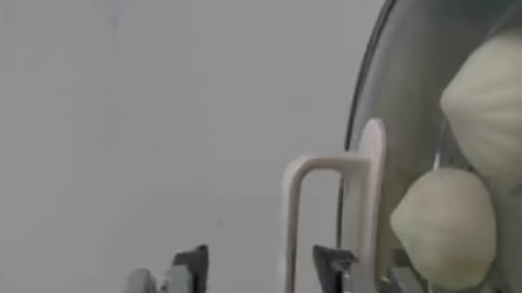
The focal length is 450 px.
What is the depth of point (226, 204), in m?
0.522
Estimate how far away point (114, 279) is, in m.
0.528
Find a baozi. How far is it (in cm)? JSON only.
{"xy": [443, 218], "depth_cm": 26.9}
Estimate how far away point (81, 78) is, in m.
0.498
